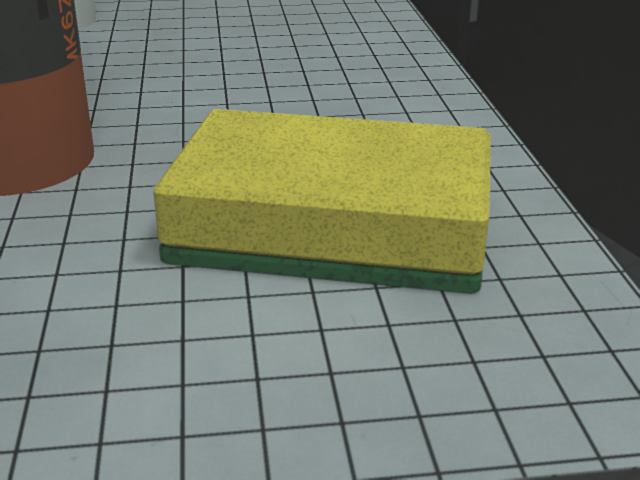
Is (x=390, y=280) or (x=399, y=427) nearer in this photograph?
(x=399, y=427)

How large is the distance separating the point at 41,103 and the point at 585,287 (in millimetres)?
185

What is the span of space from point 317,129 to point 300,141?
0.011m

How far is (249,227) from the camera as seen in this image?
0.844ft

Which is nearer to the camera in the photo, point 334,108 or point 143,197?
point 143,197

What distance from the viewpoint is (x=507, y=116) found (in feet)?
8.206

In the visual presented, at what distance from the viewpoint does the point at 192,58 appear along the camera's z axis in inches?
17.04

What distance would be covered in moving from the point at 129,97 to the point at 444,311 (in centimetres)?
19.9

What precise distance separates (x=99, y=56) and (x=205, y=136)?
0.173 metres

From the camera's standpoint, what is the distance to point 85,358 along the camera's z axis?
0.230 metres

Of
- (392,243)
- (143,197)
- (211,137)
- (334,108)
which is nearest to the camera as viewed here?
(392,243)

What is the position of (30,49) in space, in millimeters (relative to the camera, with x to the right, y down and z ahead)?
(-94, -62, 290)

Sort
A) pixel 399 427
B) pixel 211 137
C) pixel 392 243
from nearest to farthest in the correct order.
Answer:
pixel 399 427 → pixel 392 243 → pixel 211 137

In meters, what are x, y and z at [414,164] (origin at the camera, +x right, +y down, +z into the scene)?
(0.029, -0.023, 0.270)

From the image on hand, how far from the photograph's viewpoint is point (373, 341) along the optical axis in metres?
0.237

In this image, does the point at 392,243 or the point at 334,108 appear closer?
the point at 392,243

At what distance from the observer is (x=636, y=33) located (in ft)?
10.390

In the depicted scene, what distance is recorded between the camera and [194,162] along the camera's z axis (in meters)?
0.270

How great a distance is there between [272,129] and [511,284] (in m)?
0.092

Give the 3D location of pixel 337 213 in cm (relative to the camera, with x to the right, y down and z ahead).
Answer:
(0.5, -0.7, 25.0)

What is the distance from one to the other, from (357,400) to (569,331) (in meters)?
0.065

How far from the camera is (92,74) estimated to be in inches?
16.25

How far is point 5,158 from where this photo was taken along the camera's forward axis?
11.87 inches
